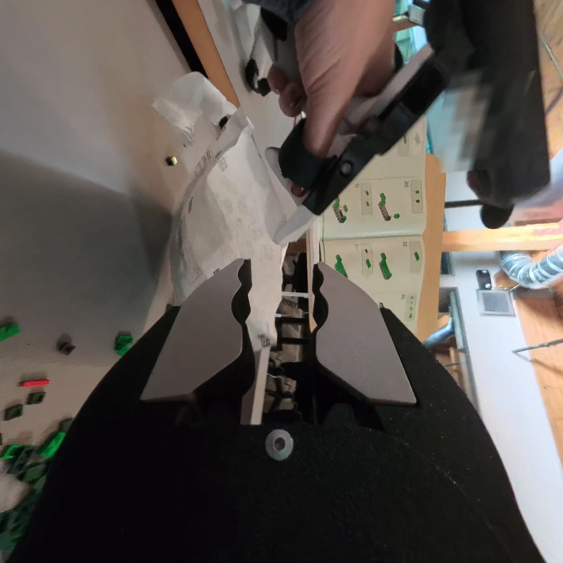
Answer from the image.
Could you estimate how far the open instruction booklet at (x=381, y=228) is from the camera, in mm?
401mm.
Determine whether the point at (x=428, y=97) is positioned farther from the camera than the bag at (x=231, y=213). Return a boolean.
False
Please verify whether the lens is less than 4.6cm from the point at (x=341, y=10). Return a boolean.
False
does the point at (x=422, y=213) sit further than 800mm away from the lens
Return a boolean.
False
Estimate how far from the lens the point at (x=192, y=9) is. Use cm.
28.8cm.
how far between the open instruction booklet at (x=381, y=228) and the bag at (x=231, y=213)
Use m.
0.318m.
